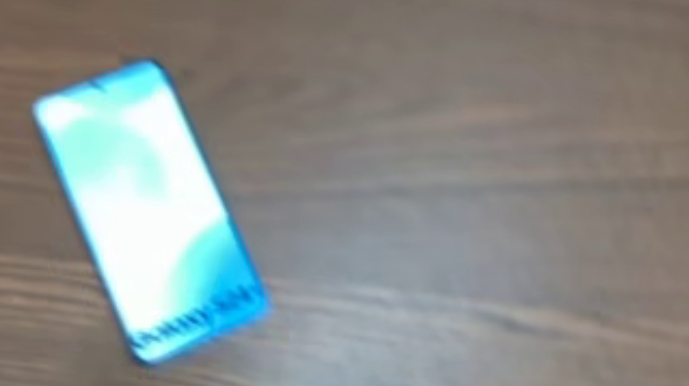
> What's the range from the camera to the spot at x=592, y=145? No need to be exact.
43 cm.
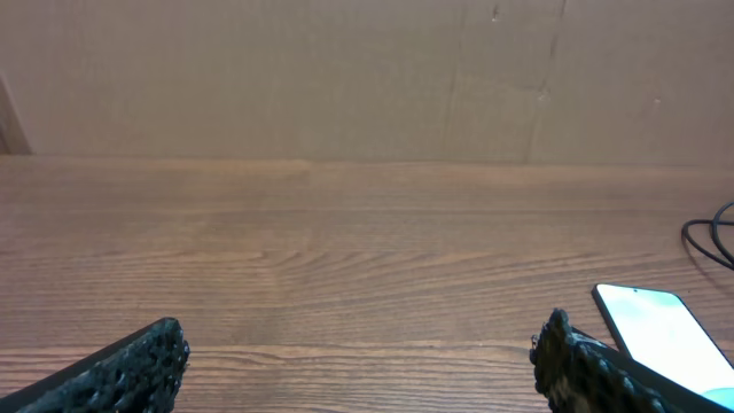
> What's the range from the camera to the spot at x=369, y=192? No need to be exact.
53 cm.
